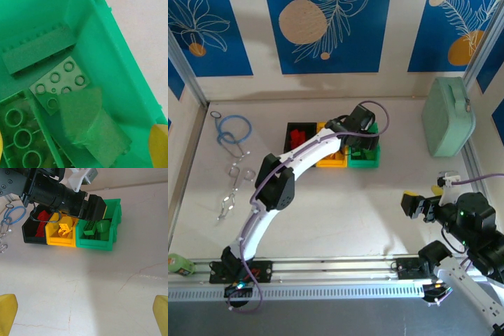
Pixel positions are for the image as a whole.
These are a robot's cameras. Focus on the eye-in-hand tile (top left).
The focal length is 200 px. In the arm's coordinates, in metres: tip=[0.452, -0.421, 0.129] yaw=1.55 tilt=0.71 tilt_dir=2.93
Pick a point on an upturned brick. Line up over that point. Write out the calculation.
Upturned brick: pixel (26, 143)
Spot straight below the gripper: (59, 124)
Offset right in the picture: about -0.026 m
Offset up in the picture: about -0.011 m
Picture right, in the arm's axes = (cos(yaw), sin(yaw)) = (cos(1.55), sin(1.55)) = (0.021, 1.000)
Picture up, in the arm's axes = (-sin(yaw), cos(yaw)) = (-1.000, 0.021)
Move = offset right * picture right + offset up * picture up = -0.026 * (0.021, 1.000) + (-0.011) * (-1.000, 0.021) = (0.010, -0.026) m
Goal = tip + move = (0.452, -0.421) + (0.010, -0.026) = (0.462, -0.447) m
Distance to move = sqrt(0.010^2 + (-0.026)^2) = 0.028 m
Lined up before the move (within 0.02 m)? 0.028 >= 0.02, so no
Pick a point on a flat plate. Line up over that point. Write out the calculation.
Flat plate: pixel (61, 83)
Spot straight below the gripper: (59, 124)
Offset right in the picture: about 0.000 m
Offset up in the picture: about 0.035 m
Picture right, in the arm's axes = (cos(yaw), sin(yaw)) = (cos(1.55), sin(1.55)) = (0.021, 1.000)
Picture up, in the arm's axes = (-sin(yaw), cos(yaw)) = (-1.000, 0.021)
Move = offset right * picture right + offset up * picture up = 0.000 * (0.021, 1.000) + 0.035 * (-1.000, 0.021) = (-0.035, 0.001) m
Goal = tip + move = (0.452, -0.421) + (-0.035, 0.001) = (0.417, -0.420) m
Distance to move = sqrt((-0.035)^2 + 0.001^2) = 0.035 m
Lined up before the move (within 0.02 m)? 0.035 >= 0.02, so no
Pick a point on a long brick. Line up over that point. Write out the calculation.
Long brick: pixel (37, 48)
Spot straight below the gripper: (59, 124)
Offset right in the picture: about -0.020 m
Offset up in the picture: about 0.063 m
Picture right, in the arm's axes = (cos(yaw), sin(yaw)) = (cos(1.55), sin(1.55)) = (0.021, 1.000)
Picture up, in the arm's axes = (-sin(yaw), cos(yaw)) = (-1.000, 0.021)
Move = offset right * picture right + offset up * picture up = -0.020 * (0.021, 1.000) + 0.063 * (-1.000, 0.021) = (-0.063, -0.019) m
Goal = tip + move = (0.452, -0.421) + (-0.063, -0.019) = (0.389, -0.440) m
Distance to move = sqrt((-0.063)^2 + (-0.019)^2) = 0.066 m
Lined up before the move (within 0.02 m)? 0.066 >= 0.02, so no
